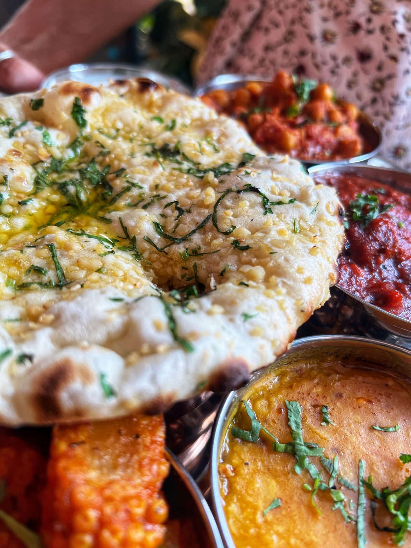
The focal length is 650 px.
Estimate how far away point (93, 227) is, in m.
0.220
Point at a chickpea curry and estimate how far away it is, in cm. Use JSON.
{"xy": [294, 117], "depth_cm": 33.0}
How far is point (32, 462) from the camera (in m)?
0.196
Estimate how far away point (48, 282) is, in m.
0.204
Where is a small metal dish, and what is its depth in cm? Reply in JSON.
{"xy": [364, 120], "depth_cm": 35.3}
